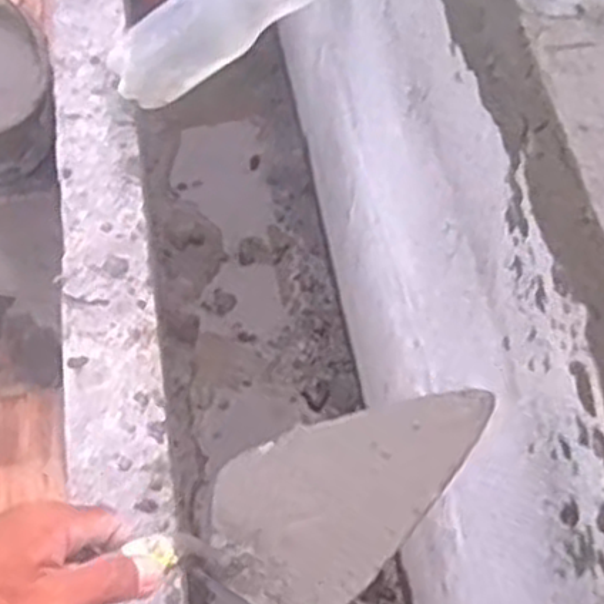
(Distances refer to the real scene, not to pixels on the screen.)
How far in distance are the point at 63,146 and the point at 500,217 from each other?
59.0 cm

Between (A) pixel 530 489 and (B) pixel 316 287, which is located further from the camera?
(B) pixel 316 287

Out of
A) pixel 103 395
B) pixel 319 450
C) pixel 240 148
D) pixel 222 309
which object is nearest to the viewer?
pixel 319 450

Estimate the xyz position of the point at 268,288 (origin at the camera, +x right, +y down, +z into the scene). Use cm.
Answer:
(-4.6, -1.8, 132.8)

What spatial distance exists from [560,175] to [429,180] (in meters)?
0.289

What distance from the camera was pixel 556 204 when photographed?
1.866ft

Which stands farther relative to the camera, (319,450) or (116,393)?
(116,393)

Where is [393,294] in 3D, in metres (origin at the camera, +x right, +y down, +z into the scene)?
(0.090, -0.008, 1.008)

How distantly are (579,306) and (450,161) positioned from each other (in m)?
0.242

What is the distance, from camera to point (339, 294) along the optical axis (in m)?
1.296

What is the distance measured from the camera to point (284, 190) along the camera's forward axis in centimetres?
142.4

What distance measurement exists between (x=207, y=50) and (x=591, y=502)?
0.695m

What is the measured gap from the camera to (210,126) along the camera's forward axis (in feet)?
4.960

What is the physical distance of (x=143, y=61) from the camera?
1.100 metres

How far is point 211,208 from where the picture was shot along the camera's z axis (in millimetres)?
1404

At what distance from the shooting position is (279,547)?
56.1 cm

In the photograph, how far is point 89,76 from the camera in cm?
116.3

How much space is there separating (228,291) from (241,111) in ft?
1.140

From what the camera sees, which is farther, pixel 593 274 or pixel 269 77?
pixel 269 77

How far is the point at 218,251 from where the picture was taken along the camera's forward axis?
1.353m

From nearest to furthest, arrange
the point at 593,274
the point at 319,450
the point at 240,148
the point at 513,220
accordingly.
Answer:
1. the point at 593,274
2. the point at 319,450
3. the point at 513,220
4. the point at 240,148

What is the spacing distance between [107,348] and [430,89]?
0.389 metres

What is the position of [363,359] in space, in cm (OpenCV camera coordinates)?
(7.1, 6.7, 118.9)
